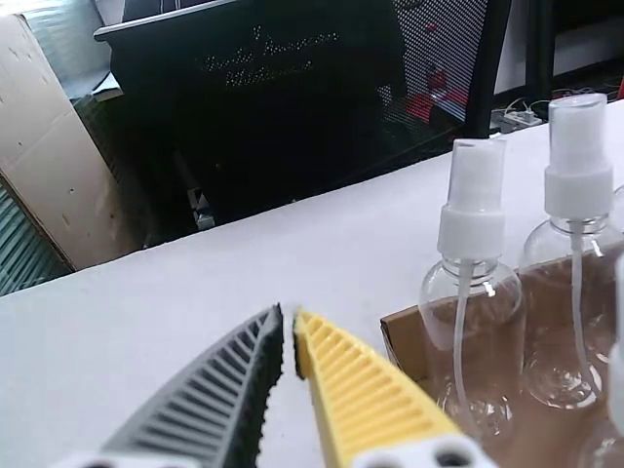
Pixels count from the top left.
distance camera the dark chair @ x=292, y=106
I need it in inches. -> 23.8 in
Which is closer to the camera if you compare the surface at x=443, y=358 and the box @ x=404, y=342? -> the surface at x=443, y=358
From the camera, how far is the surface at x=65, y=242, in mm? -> 1073 mm
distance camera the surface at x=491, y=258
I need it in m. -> 0.169 m
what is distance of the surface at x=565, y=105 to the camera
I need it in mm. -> 163 mm
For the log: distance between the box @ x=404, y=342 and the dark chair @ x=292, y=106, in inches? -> 17.4 in
